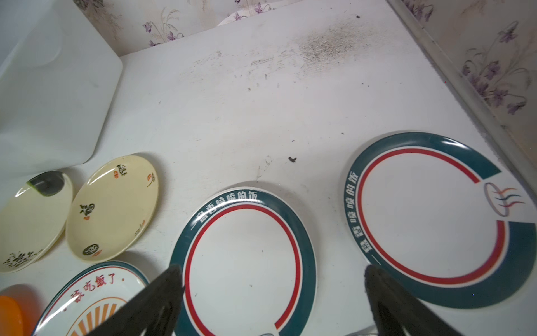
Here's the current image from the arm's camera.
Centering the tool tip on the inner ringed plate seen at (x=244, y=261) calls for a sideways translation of 3.2 centimetres to the left.
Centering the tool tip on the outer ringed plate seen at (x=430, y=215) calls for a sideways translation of 18.3 centimetres to the right.
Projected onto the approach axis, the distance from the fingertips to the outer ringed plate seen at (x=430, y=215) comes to 10.4 centimetres.
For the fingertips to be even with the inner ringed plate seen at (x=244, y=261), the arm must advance 9.5 centimetres.
